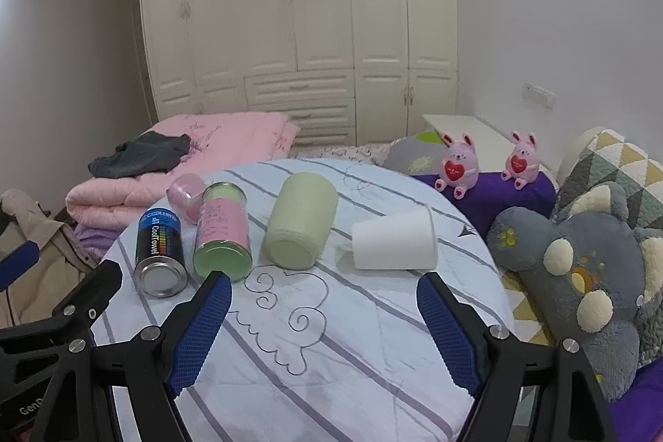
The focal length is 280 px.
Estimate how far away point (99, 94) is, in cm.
217.7
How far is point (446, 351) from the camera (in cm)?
8.2
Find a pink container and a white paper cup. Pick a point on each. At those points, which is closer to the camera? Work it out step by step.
Pink container: at (185, 190), depth ≈ 38.6 cm
White paper cup: at (395, 242), depth ≈ 27.5 cm
Depths: 27.5 < 38.6
Closer to the camera: white paper cup
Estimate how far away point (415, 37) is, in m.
1.68
